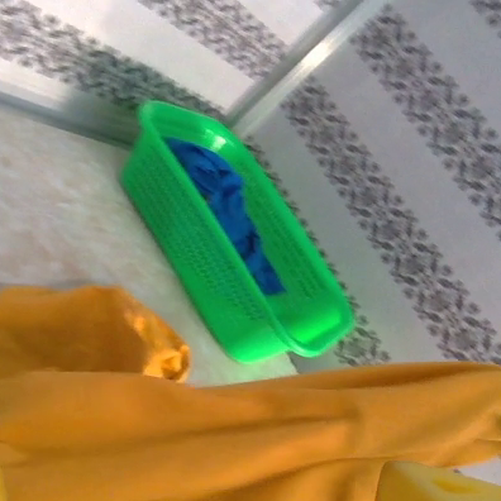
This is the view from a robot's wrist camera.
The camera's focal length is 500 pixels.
> How much space is there between your fingertips and the cloth near (157, 488) in millimetres?
approx. 131 mm
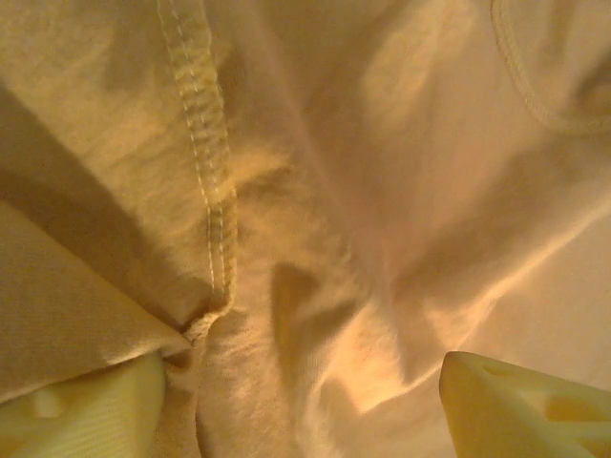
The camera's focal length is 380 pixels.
> How much space is there between your fingertips and the fabric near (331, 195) in millimetres?
approx. 50 mm
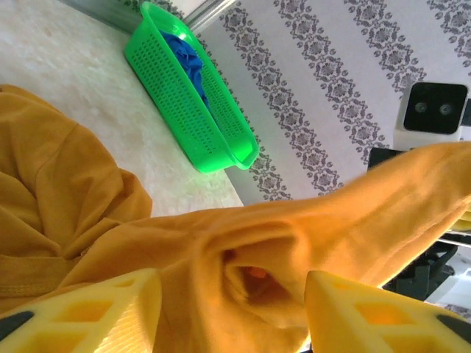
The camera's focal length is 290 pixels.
> How much space is there between your fingertips and the fabric near (77, 229) in millimetres?
approx. 196 mm
